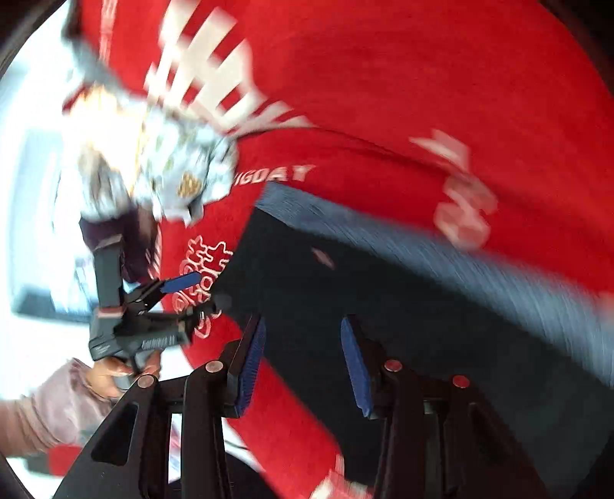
| camera distance difference the surface at (406, 265) vs the surface at (444, 309) | 2.4 centimetres |
| camera distance difference the surface at (204, 329) vs the surface at (434, 387) | 21.7 centimetres |
| camera distance difference the pants at pixel (403, 307) vs the surface at (174, 382) | 7.7 centimetres |
| camera distance difference the surface at (269, 134) vs the surface at (437, 106) | 17.2 centimetres |
| true distance the pants at pixel (403, 307) to the surface at (434, 387) | 8.6 centimetres |
| point-to-point distance the surface at (406, 265)–the surface at (269, 134) | 24.4 centimetres |
